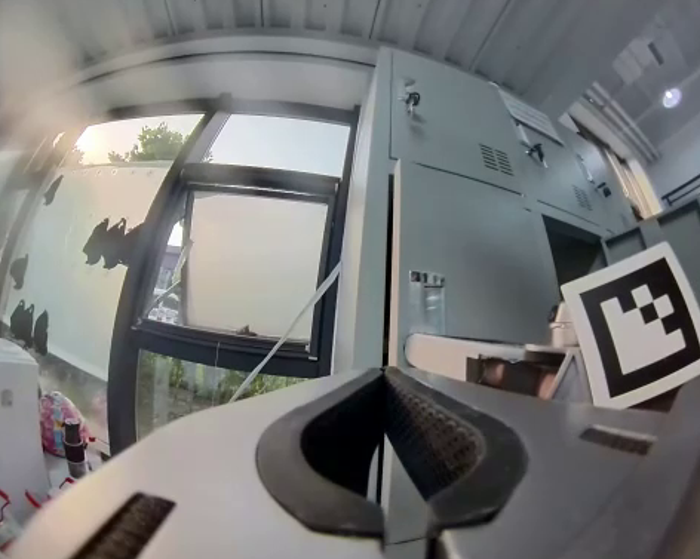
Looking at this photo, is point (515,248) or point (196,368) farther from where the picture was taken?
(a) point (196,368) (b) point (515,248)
(a)

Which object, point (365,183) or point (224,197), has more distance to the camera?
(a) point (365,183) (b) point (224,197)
(b)

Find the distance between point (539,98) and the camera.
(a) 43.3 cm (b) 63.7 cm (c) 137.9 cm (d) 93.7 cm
(d)

